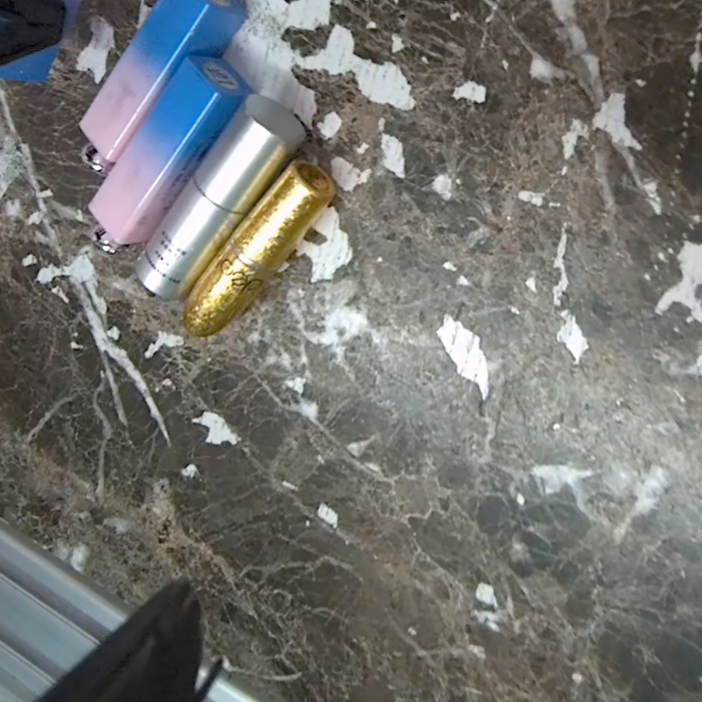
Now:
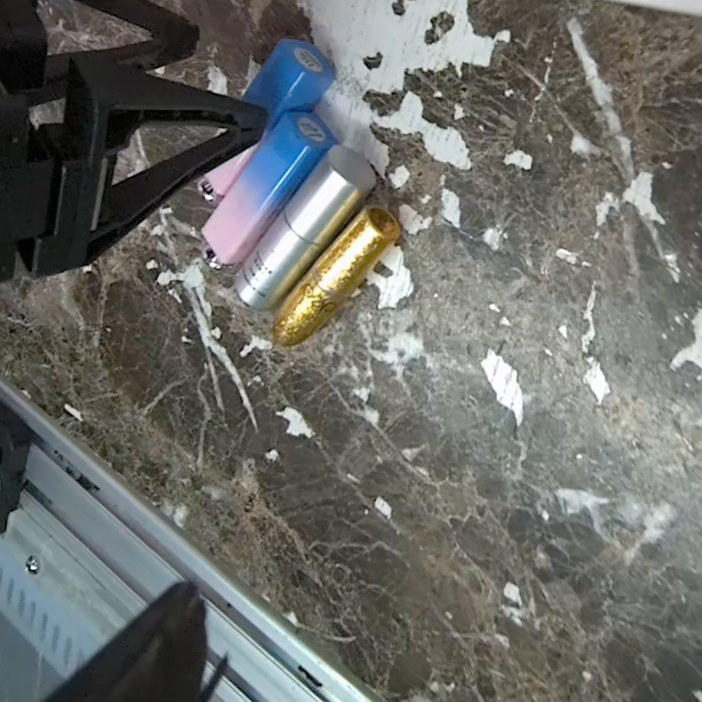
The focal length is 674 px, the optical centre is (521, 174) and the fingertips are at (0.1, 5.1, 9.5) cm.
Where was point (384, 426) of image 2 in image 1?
[325, 420]
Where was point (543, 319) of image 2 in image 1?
[507, 272]
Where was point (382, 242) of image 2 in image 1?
[314, 203]
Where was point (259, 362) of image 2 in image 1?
[168, 363]
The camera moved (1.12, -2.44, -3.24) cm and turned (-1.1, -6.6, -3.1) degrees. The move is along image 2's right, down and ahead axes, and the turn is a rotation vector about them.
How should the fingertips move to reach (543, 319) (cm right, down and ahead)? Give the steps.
Match in image 1: (507, 272)
Lens distortion: small, but non-square pixels can throw off triangulation
Estimated depth: about 25.4 cm
Right of the camera: about 0.8 cm
Down from the camera: about 5.1 cm
Offset = (right, down, depth) - fingertips = (0.8, 5.1, 25.4) - (0.1, 5.1, 9.5) = (0.7, 0.0, 15.9) cm
Between the fingers? no
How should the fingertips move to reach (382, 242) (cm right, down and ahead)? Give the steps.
Match in image 1: (314, 203)
Lens distortion: small
Without the rotation = (314, 203) rotated by (1.1, 6.6, 3.1) degrees = (396, 181)
Shift in y = 181 - 242 = -61 px
Pixels from centre = 181 - 174 = 7 px
Depth = (focal length * move down - pixels from centre * move ahead) / shift = (674 * (-2.44) - 7 * (-3.24)) / (-61) = (-1644.56 - (-22.68)) / (-61) = -1621.88 / (-61) = 26.6 cm
Right of the camera: about -5.5 cm
Down from the camera: about 2.5 cm
Offset = (right, down, depth) - fingertips = (-5.5, 2.5, 26.6) - (0.1, 5.1, 9.5) = (-5.6, -2.6, 17.1) cm
Between the fingers? no
